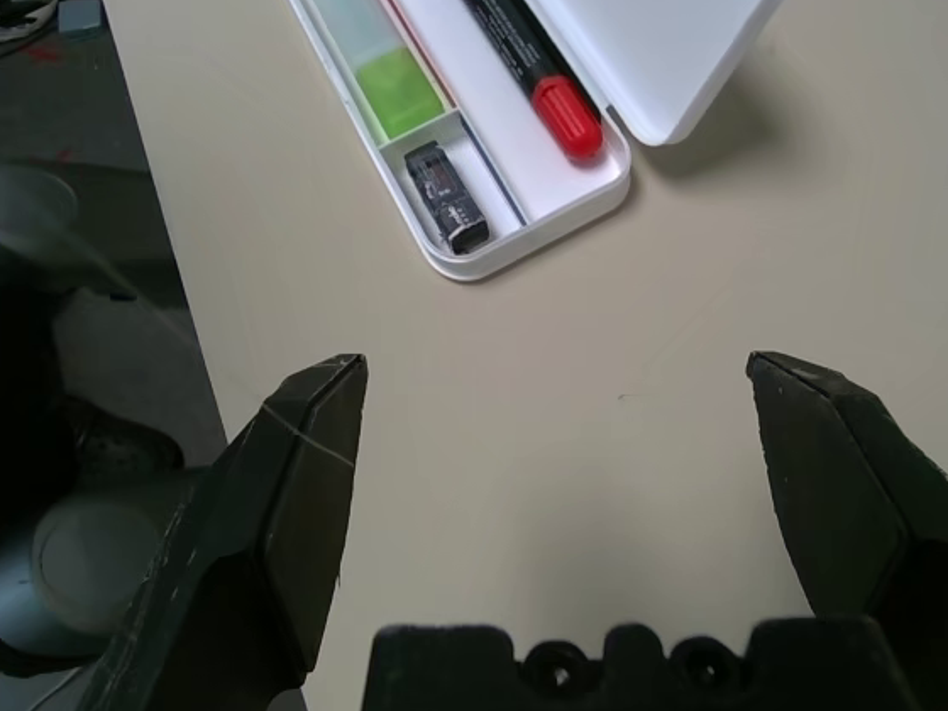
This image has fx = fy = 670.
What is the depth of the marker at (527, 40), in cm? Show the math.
Actual size ≈ 1.9 cm
Endpoints: (503, 56), (543, 30)
Apparent size = √((543 − 503)² + (56 − 30)²) = 48 px
Distance from the camera = focal length × actual size / apparent size = 670 × 1.9 / 48 = 26.5 cm
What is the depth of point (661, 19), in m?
0.229
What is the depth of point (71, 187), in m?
0.448
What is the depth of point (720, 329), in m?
0.238
